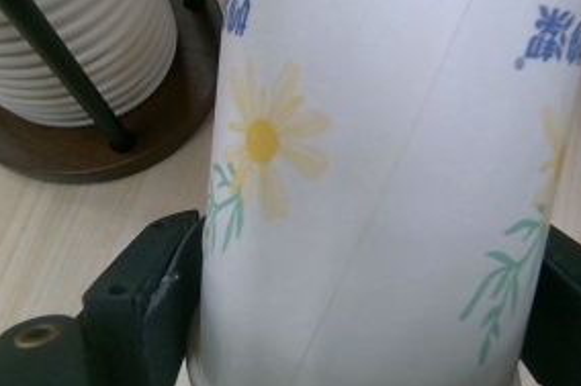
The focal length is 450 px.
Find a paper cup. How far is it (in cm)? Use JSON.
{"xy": [401, 68], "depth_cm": 4.5}
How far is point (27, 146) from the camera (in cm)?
15.3
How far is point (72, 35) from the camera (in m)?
0.117
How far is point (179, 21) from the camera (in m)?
0.171
